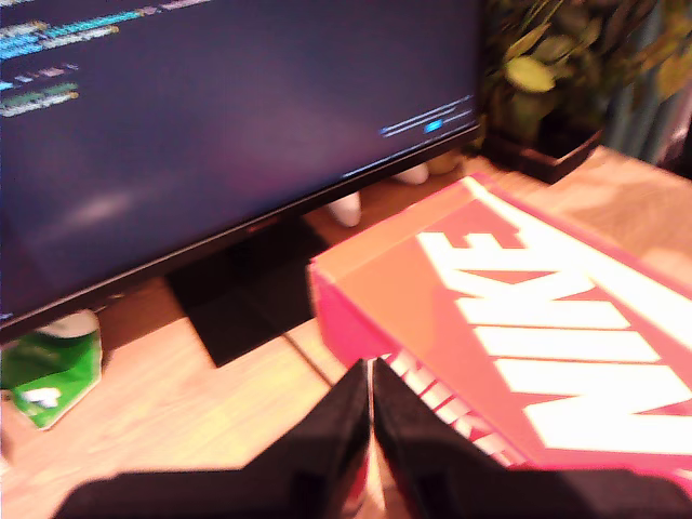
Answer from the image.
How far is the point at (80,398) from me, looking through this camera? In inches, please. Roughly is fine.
The camera is 18 in from the point at (80,398).
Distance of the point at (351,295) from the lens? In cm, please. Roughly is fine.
Somewhere near 39 cm.
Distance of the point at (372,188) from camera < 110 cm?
yep
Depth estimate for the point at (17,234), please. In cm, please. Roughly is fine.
Maybe 34 cm.
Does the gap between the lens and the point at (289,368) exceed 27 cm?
yep
